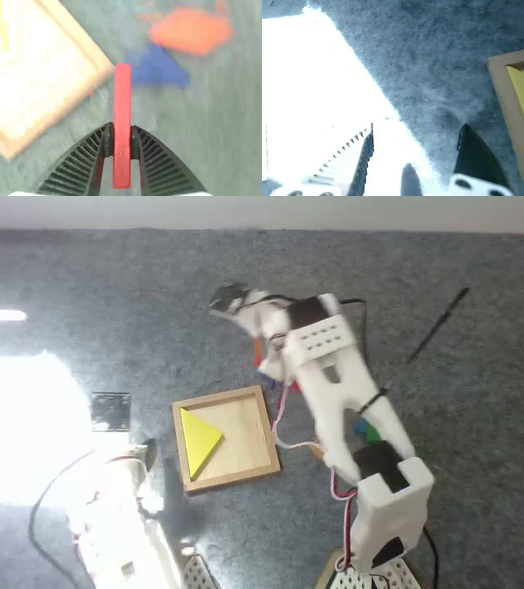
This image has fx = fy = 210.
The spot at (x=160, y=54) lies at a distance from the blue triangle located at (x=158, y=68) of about 1.2 cm.
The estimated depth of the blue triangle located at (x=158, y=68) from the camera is 19.0 cm.
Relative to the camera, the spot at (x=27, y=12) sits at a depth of 16.4 cm.
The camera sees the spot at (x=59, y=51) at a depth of 17.4 cm.
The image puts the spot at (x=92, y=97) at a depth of 18.9 cm.
